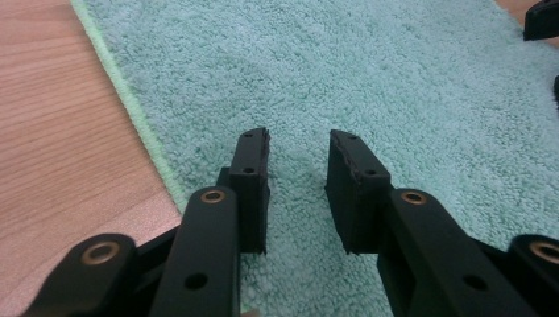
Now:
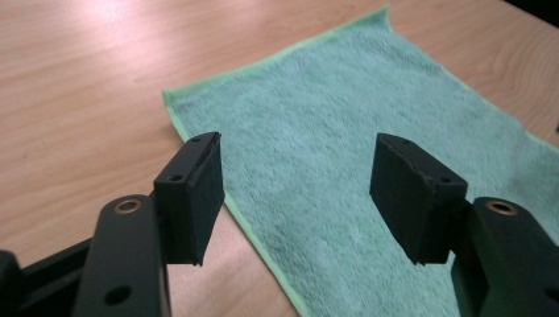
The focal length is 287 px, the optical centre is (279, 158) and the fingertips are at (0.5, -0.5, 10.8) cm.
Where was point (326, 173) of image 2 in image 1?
[289, 87]
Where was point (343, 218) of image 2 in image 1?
[303, 149]
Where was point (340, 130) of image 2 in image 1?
[319, 35]
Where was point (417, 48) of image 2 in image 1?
out of view
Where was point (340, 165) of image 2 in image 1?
[312, 79]
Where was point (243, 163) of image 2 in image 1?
[168, 61]
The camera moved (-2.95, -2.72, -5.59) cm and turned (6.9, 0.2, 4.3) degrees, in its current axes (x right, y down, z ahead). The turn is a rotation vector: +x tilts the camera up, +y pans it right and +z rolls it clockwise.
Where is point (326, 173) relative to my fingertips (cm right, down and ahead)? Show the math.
Same point in image 1: (289, 87)
Lens distortion: small
Without the rotation = (289, 87) rotated by (-6.9, -0.2, -4.3) degrees = (284, 122)
Parallax in y = 122 - 173 = -51 px
Pixels from centre = 122 - 158 = -36 px
Depth = (focal length * move down - pixels from centre * move ahead) / parallax = (287 * (-2.72) - (-36) * (-5.59)) / (-51) = (-780.64 - 201.24) / (-51) = -981.88 / (-51) = 19.3 cm
Right of the camera = (x - centre x) * depth / focal length = (326 - 279) * 19.3 / 287 = 3.2 cm
Down from the camera = (y - centre y) * depth / focal length = (173 - 158) * 19.3 / 287 = 1.0 cm
Offset = (right, down, depth) - fingertips = (3.2, 1.0, 19.3) - (0.5, -0.5, 10.8) = (2.7, 1.5, 8.5) cm
Is that point where the fingertips would close? no
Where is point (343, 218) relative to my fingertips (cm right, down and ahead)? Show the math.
Same point in image 1: (303, 149)
Lens distortion: small
Without the rotation = (303, 149) rotated by (-6.9, -0.2, -4.3) degrees = (303, 182)
Parallax in x = 303 - 343 = -40 px
Pixels from centre = 303 - 279 = 24 px
Depth = (focal length * move right - pixels from centre * move ahead) / parallax = (287 * (-2.95) - 24 * (-5.59)) / (-40) = (-846.65 - (-134.16)) / (-40) = -712.49 / (-40) = 17.8 cm
Right of the camera = (x - centre x) * depth / focal length = (343 - 279) * 17.8 / 287 = 4.0 cm
Down from the camera = (y - centre y) * depth / focal length = (218 - 158) * 17.8 / 287 = 3.7 cm
Offset = (right, down, depth) - fingertips = (4.0, 3.7, 17.8) - (0.5, -0.5, 10.8) = (3.5, 4.2, 7.0) cm
Is that point where the fingertips would close? no
